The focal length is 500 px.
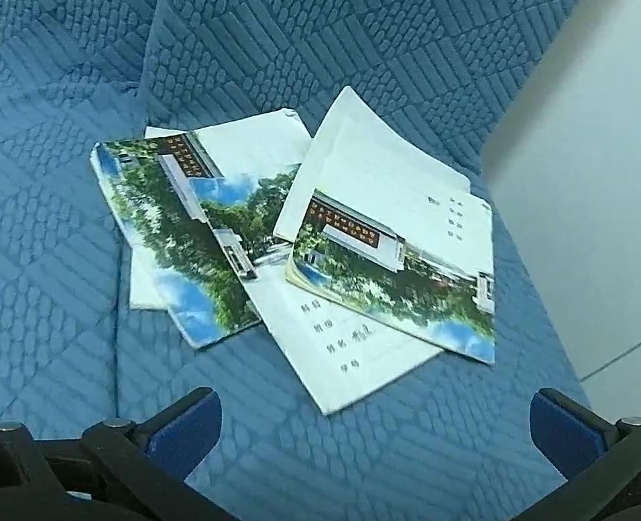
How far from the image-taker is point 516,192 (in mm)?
595

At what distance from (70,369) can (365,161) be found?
0.995 ft

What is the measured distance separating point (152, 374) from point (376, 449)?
14.4cm

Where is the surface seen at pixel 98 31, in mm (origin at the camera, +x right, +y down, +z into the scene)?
(-194, -193, 368)

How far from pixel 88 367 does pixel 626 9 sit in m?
0.589

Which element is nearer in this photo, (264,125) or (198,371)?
(198,371)

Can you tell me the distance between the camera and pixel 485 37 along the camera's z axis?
420 millimetres

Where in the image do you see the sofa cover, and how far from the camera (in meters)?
[46,251], 0.297 meters

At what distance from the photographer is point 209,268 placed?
332 mm

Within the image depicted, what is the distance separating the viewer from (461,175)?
51.3 cm

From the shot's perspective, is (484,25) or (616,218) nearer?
(484,25)

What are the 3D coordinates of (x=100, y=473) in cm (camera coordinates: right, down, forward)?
(-4.2, 3.9, 8.2)

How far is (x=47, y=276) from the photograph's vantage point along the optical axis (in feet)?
0.939

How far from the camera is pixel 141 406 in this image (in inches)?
10.42

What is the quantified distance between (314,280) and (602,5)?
44.9cm

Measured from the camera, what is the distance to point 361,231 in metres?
0.397

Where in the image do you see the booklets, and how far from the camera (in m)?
(314, 251), 0.363 m

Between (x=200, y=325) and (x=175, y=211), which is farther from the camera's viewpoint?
(x=175, y=211)

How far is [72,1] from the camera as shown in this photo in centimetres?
34.7
